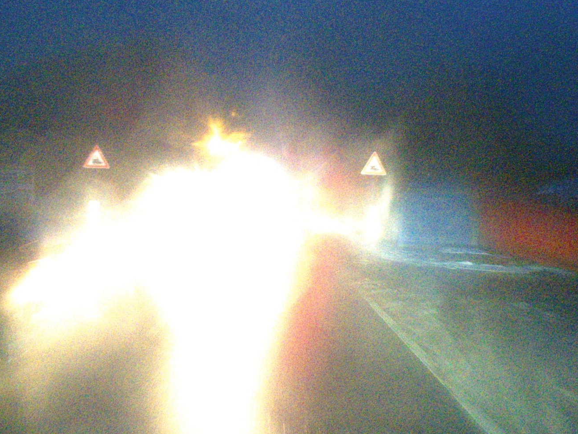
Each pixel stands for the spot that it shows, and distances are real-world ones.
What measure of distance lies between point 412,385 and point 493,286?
9.43 m

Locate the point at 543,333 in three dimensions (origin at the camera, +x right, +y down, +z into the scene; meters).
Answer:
(3.37, 1.47, 9.46)

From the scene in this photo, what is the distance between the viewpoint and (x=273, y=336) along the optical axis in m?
8.54

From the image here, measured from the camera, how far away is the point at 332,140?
24418mm

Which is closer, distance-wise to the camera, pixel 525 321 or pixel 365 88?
pixel 525 321

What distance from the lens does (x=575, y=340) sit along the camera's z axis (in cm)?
894

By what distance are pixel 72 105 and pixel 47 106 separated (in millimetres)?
819

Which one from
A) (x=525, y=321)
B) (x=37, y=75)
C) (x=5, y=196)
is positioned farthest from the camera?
(x=5, y=196)

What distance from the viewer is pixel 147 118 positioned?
80.0 ft

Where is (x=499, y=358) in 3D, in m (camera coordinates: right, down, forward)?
(2.18, 1.39, 7.39)

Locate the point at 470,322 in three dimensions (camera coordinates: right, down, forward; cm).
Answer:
(254, 141, 1002)

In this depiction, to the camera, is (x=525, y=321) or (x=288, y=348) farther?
(x=525, y=321)

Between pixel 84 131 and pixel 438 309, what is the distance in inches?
649

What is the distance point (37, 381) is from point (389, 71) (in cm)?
1957

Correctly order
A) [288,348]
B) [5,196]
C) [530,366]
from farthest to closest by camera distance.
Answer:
1. [5,196]
2. [288,348]
3. [530,366]

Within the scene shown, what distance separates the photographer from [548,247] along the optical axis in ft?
63.5

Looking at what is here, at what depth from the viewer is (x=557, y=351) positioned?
7.98 metres

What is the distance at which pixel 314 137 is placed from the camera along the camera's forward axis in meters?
24.6

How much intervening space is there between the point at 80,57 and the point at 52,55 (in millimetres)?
870

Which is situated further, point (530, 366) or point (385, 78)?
point (385, 78)

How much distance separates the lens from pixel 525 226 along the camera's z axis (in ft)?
68.6

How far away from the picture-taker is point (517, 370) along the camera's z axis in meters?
6.82

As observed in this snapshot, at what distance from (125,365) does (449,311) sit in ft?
18.7
